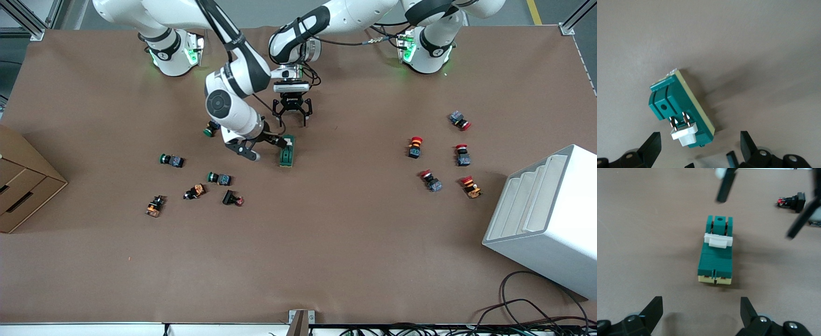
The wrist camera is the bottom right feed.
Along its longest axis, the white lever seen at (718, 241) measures 37 millimetres.
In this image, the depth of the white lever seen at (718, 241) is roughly 177 millimetres.
